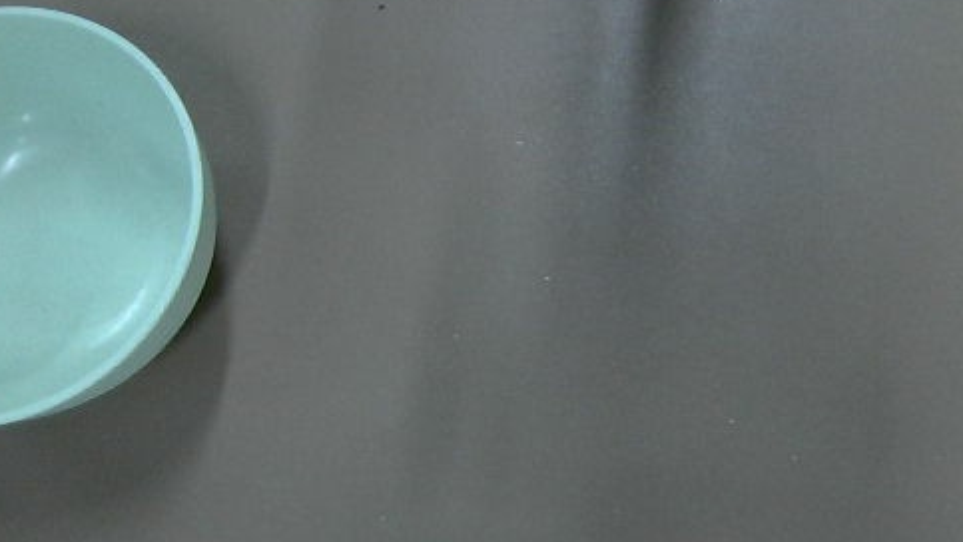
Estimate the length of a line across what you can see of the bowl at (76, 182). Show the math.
Real span: about 12.3 cm
Opposite edges: (78, 16), (78, 403)
Span in pixels = 403 - 16 = 387 px
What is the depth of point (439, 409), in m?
0.32
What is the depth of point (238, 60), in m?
0.35
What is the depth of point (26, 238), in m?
0.33
